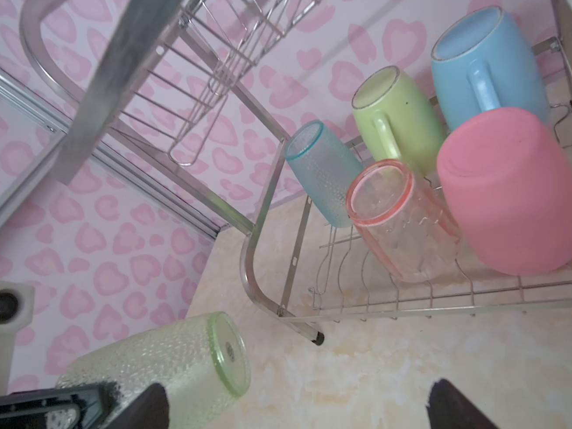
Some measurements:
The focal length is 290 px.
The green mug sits 298 mm from the camera.
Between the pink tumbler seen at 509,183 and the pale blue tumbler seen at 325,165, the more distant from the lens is the pale blue tumbler.
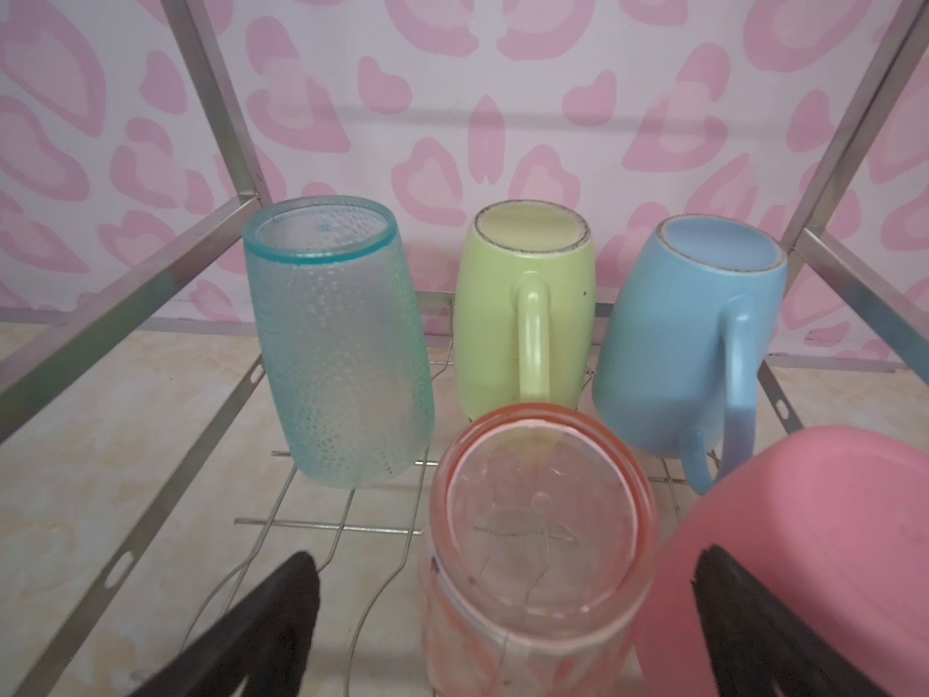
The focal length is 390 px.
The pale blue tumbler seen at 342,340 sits 154 mm from the camera.
